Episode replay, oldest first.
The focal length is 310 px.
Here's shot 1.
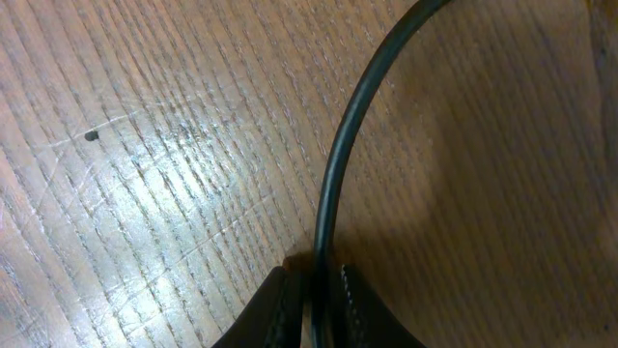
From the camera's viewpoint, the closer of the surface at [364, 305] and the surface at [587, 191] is the surface at [364, 305].
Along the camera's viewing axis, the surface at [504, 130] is 92 millimetres out.
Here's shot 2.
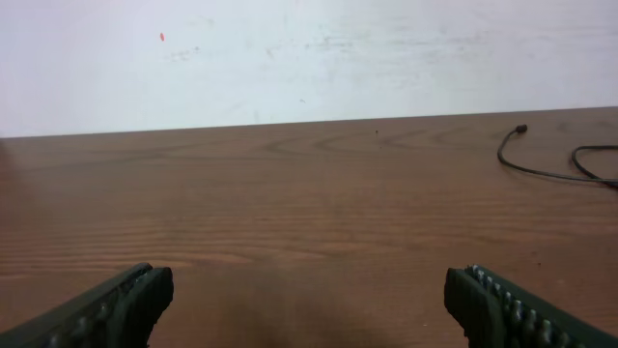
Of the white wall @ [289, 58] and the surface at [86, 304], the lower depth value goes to the surface at [86, 304].
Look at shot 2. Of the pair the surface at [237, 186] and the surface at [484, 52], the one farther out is the surface at [484, 52].
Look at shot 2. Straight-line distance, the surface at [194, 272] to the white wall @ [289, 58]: 400 millimetres.
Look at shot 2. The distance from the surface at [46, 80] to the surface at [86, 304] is 662 millimetres.
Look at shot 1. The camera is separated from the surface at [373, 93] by 90 millimetres.
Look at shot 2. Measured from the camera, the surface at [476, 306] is 80 millimetres away.
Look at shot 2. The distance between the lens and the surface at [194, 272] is 313 millimetres.
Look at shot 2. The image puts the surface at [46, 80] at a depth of 546 millimetres.
